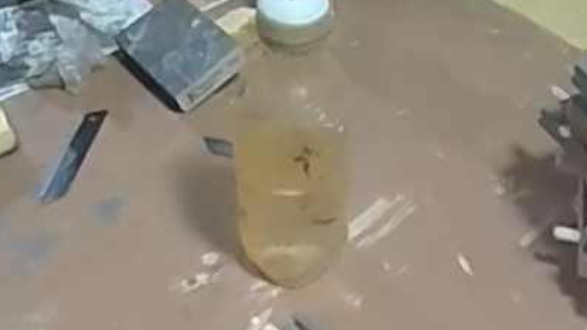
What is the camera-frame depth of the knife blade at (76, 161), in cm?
64.7
